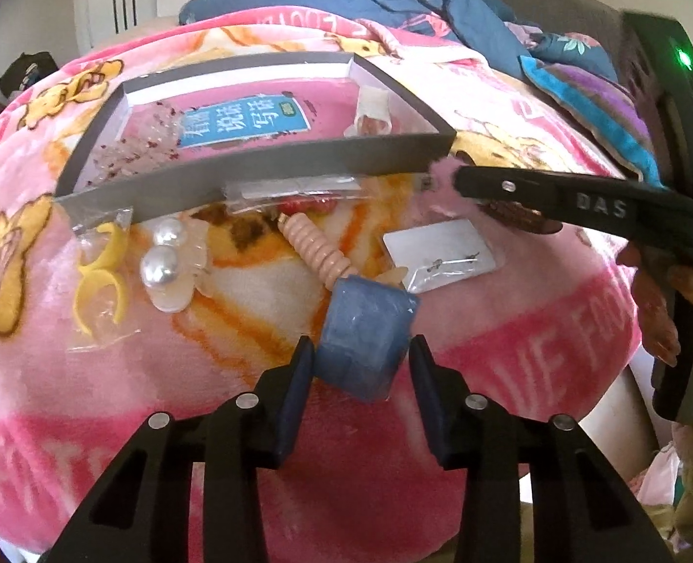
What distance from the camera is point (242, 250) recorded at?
161 mm

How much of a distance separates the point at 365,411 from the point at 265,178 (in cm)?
14.5

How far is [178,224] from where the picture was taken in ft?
0.439

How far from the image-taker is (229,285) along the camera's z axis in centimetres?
14.9

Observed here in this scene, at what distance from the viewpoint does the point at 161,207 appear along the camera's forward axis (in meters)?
0.162

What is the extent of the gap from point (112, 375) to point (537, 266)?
0.888 feet

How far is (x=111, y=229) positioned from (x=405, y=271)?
174 millimetres

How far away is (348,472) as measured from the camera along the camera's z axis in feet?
0.362

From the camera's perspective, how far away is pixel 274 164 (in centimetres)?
17.1

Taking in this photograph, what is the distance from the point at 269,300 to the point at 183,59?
19.15 inches

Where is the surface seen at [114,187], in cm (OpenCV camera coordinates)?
(-13.8, -5.4, 13.1)

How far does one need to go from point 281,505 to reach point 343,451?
37mm

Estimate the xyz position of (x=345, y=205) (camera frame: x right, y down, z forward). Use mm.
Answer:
(-1, -49, 189)

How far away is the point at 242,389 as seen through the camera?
0.122 m

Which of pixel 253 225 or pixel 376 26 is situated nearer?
pixel 253 225

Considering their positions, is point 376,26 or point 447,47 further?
point 447,47

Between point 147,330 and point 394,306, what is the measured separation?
121mm

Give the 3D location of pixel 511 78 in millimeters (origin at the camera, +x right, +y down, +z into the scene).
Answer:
(396, -493, 526)

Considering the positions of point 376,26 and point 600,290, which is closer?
point 600,290

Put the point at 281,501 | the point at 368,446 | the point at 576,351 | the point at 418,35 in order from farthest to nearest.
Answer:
the point at 418,35 > the point at 576,351 > the point at 368,446 > the point at 281,501

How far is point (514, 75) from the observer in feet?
1.744

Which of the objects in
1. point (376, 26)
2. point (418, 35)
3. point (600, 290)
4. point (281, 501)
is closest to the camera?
point (281, 501)

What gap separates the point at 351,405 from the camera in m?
0.127
